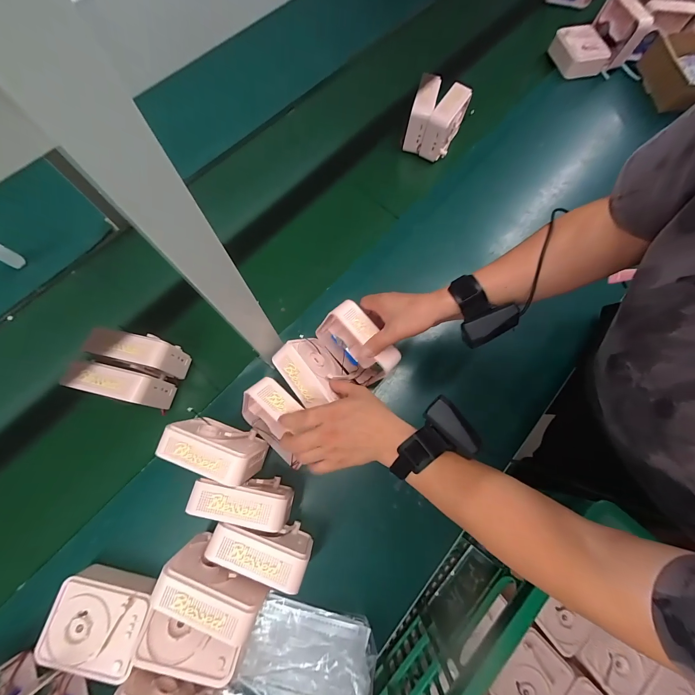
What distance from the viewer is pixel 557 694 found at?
1.593 feet

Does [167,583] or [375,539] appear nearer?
[167,583]

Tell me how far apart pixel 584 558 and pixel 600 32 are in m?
1.142

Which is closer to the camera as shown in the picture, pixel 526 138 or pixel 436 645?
pixel 436 645

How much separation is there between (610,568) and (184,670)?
1.509 ft

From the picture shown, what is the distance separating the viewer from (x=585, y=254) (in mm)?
333

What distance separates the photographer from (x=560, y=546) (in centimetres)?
26.2

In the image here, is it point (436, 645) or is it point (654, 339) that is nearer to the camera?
point (654, 339)

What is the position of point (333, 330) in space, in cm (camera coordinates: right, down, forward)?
(-2.2, -2.7, 47.1)

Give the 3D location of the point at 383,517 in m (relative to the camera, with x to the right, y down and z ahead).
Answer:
(0.056, 0.267, 0.466)

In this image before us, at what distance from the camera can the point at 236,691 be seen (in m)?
0.374

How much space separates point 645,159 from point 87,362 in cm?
71.0

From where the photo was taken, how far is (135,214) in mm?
171

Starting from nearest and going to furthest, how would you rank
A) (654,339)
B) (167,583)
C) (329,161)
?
(654,339) < (167,583) < (329,161)

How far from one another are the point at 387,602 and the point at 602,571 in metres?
0.308

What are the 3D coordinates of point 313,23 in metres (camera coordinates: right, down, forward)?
(-0.026, -0.247, 0.227)

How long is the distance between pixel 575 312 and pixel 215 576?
0.705m

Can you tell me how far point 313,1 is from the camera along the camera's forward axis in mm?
210

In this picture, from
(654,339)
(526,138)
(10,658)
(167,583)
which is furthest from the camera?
(526,138)

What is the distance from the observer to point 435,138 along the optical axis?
63.2 cm

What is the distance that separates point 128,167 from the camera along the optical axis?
0.510 feet

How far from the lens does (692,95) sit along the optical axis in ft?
2.206

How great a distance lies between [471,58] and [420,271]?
0.647 meters
